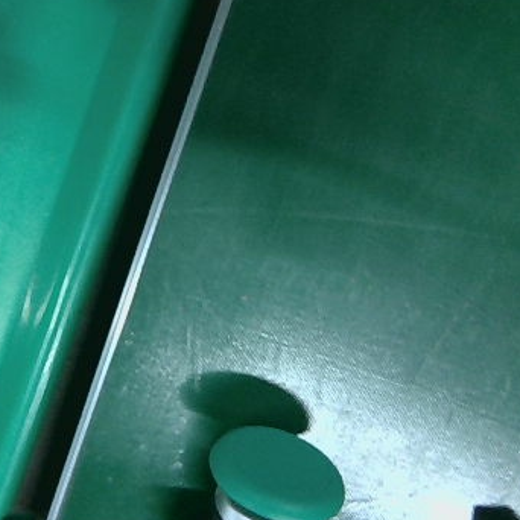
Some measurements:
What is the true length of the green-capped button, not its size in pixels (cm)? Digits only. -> 3.9
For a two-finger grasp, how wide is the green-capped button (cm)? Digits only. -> 2.6
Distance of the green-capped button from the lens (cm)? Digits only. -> 20.0
